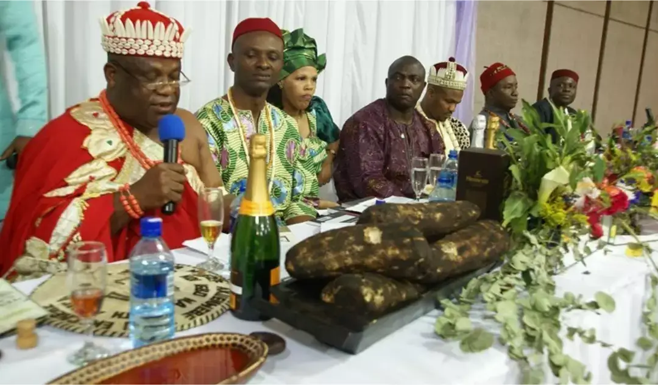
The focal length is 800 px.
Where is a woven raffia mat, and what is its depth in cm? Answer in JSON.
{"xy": [114, 309], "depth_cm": 134.9}
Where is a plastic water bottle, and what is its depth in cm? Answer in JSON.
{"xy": [151, 287], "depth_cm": 122.8}
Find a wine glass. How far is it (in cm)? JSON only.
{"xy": [88, 294], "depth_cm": 117.8}
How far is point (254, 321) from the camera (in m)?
1.348
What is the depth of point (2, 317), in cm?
126.5
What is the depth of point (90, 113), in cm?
199.7
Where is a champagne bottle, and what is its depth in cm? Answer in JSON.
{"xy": [254, 240], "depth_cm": 132.6}
